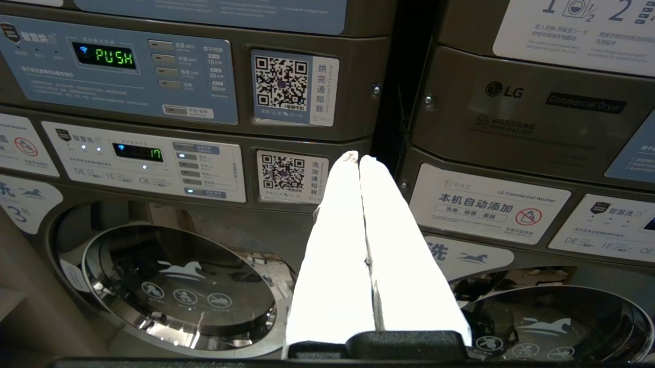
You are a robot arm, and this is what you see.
Prompt: please estimate depth for point column 571, row 269
A rough figure will do. Reply in plain English.
Response: The camera sees point column 571, row 269 at a depth of 53cm.

Prompt: What is the distance between point column 586, row 97 and point column 483, row 296, measured point to point? A rough figure will do. Reply in plain English.
Response: distance from point column 586, row 97 to point column 483, row 296 is roughly 39cm

Prompt: What's the distance to point column 62, row 37 from the camera position? A rough figure will do. Reply in plain English.
Response: Point column 62, row 37 sits 37cm from the camera.

Prompt: How far does the camera sit from point column 252, row 52? A rough figure will do. Reply in plain English.
Response: Measured from the camera, point column 252, row 52 is 37cm away.

Prompt: am i right that point column 542, row 275 is further from camera than point column 586, row 97
Yes or no?
Response: Yes.

Prompt: How far back from the lens is point column 638, row 282? A rough figure will do. Reply in plain English.
Response: The distance between the lens and point column 638, row 282 is 53cm.

